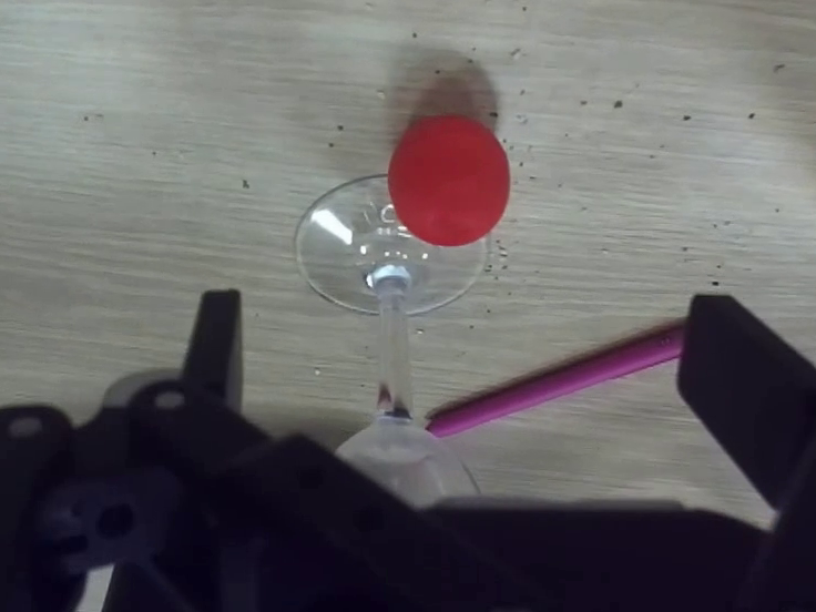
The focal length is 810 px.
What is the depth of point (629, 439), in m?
0.413
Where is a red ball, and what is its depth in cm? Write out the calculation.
Location: (447, 176)
Opposite edges: (449, 115), (449, 245)
Size in pixels = 245 - 115 = 130 px
Actual size ~ 4.4 cm
Depth = focal length * actual size / size in pixels = 810 * 4.4 / 130 = 27.4 cm
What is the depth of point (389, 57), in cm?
27.3
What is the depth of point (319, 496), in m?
0.088
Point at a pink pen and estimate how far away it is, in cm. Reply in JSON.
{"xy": [654, 348], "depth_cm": 35.3}
